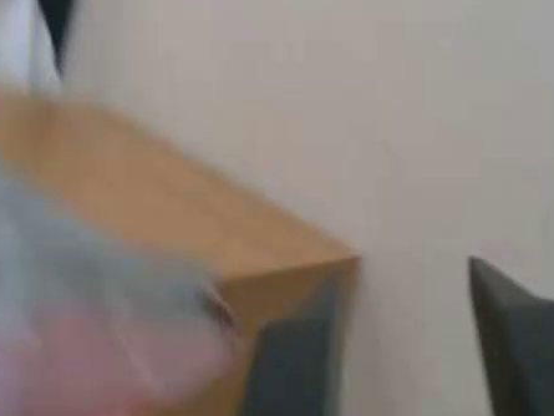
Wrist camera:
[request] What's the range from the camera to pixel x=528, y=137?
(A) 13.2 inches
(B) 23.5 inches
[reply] B
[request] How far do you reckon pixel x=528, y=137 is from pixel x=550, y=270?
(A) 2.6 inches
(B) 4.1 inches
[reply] B
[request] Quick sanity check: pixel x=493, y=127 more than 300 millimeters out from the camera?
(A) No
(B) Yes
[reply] B
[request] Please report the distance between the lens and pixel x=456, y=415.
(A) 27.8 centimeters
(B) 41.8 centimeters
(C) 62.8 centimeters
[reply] C
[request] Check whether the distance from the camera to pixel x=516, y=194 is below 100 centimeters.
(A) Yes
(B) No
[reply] A
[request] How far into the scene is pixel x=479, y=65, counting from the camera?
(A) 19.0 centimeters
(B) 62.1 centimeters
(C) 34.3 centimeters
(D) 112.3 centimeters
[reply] B
